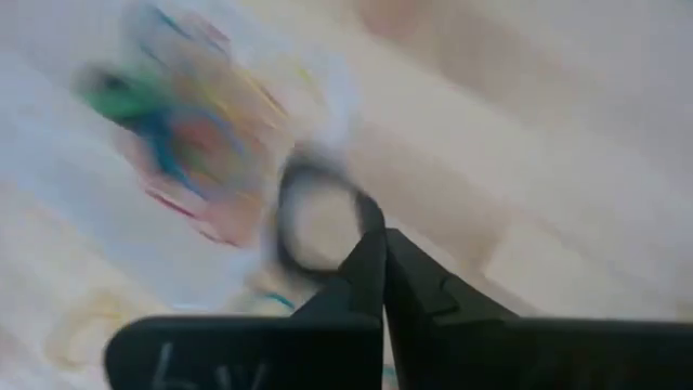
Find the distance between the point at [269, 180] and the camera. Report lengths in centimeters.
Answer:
23.6 centimeters
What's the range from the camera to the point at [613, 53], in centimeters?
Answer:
20.8 centimeters
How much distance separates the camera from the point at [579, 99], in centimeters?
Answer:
21.1 centimeters
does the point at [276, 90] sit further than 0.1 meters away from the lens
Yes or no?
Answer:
Yes
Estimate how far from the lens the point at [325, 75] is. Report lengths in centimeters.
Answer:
23.0 centimeters
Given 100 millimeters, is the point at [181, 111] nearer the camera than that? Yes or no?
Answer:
No
